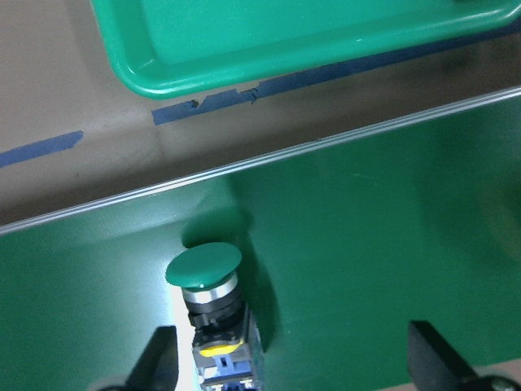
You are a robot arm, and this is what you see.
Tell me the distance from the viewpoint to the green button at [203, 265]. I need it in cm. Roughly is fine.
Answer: about 18 cm
